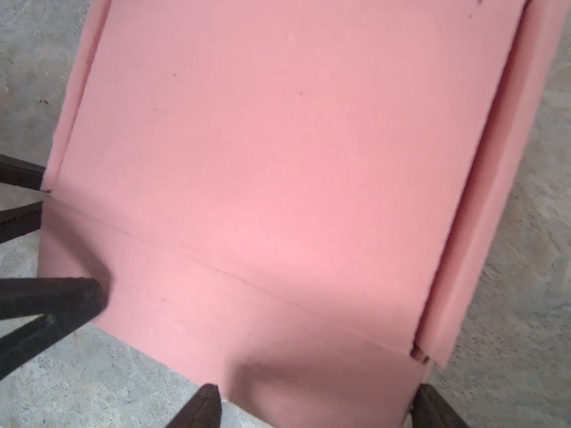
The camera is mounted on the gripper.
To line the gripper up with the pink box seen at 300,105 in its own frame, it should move 0.2 cm left and 7.7 cm up.
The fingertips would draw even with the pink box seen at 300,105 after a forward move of 4.1 cm.
